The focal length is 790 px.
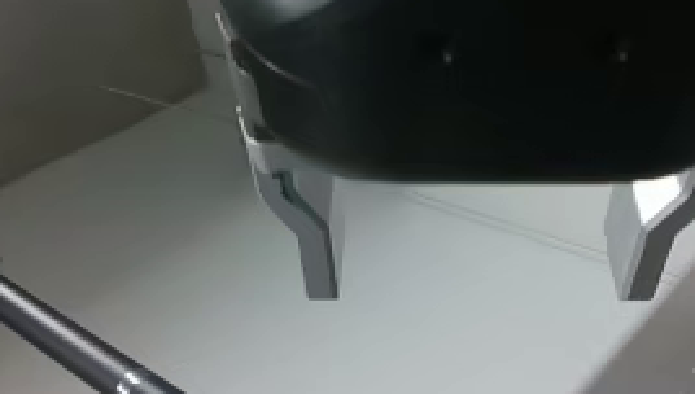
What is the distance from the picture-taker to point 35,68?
2.353 metres

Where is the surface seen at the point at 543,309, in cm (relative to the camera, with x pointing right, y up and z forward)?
(38.8, -22.4, 153.2)

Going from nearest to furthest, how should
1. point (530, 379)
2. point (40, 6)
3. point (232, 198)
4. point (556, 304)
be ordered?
point (530, 379)
point (556, 304)
point (232, 198)
point (40, 6)

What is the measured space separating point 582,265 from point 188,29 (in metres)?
1.639

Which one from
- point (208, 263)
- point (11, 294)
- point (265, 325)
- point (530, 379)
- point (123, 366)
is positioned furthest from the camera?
point (208, 263)

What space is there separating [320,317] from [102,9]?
4.413 ft

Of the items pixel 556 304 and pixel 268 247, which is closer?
pixel 556 304

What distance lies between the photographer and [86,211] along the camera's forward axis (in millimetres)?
2178

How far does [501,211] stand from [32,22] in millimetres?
1436

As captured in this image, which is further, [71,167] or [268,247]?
[71,167]

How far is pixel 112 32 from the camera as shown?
251.2cm

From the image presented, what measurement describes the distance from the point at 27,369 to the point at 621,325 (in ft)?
3.871

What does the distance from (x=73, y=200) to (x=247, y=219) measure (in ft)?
1.779

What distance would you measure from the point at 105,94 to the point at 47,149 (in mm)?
243

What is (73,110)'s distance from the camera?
2.467m

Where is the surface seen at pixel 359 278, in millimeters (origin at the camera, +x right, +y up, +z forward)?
(25, -180, 1727)

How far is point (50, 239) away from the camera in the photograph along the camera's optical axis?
208.0cm

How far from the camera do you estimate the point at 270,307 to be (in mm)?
1693

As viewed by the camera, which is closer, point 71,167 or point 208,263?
point 208,263

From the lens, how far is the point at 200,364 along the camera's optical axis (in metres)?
1.571

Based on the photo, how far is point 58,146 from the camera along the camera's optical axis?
8.054 feet

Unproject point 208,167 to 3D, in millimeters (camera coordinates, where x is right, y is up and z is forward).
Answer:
(-393, 84, 2300)

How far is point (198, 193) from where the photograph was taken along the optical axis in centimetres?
217.5
